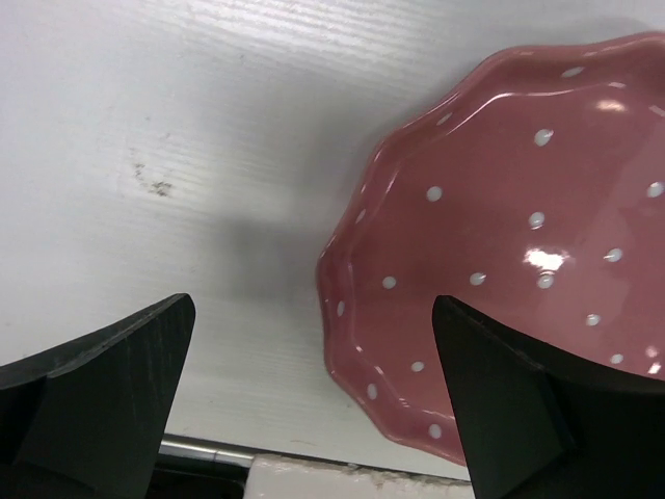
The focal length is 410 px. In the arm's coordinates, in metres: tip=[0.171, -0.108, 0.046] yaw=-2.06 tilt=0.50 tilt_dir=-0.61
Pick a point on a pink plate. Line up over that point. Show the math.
Pink plate: pixel (513, 202)
Where the gripper would land: (311, 268)
Offset right in the image ≈ 0.083 m
Offset up in the image ≈ 0.031 m
Image right, in the arm's axes = (cos(yaw), sin(yaw)) = (cos(-2.06), sin(-2.06)) = (-0.470, -0.883)
Image up, in the arm's axes = (-sin(yaw), cos(yaw)) = (0.883, -0.470)
Move = offset right × image right + offset up × image up = 0.083 × (-0.470, -0.883) + 0.031 × (0.883, -0.470) = (-0.012, -0.088) m
Target = tip + move = (0.171, -0.108) + (-0.012, -0.088) = (0.159, -0.196) m
Length of the move = √((-0.012)² + (-0.088)²) = 0.089 m
Lined up already (within 0.02 m)? 0.089 ≥ 0.02, so no
